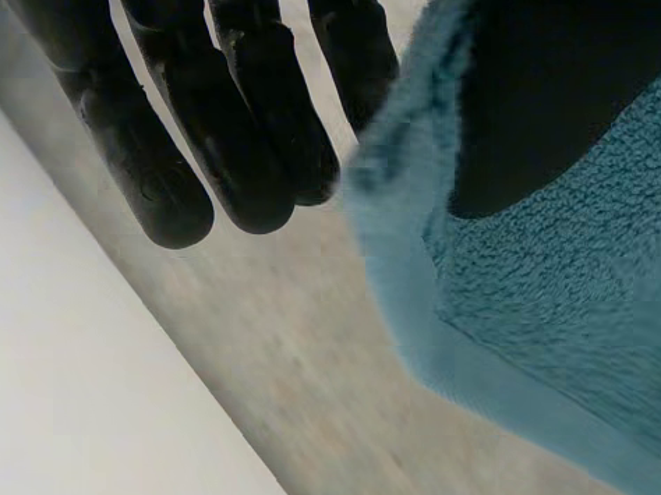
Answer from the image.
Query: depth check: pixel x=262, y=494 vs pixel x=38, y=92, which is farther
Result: pixel x=38, y=92
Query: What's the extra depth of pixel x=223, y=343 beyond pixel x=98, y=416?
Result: 0.177 m
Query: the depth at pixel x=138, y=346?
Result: 0.625 m
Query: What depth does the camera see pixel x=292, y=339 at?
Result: 0.630 m
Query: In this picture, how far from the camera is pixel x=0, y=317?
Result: 0.504 m
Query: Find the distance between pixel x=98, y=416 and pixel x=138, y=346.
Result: 0.144 m
